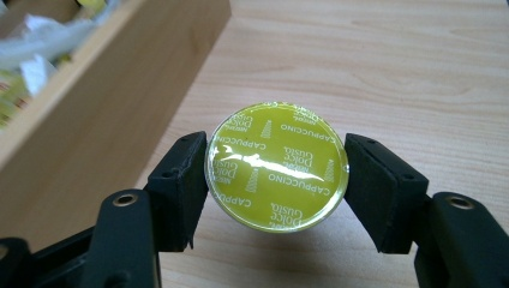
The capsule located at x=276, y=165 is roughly 4.7 cm across.
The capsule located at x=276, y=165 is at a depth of 8.4 cm.
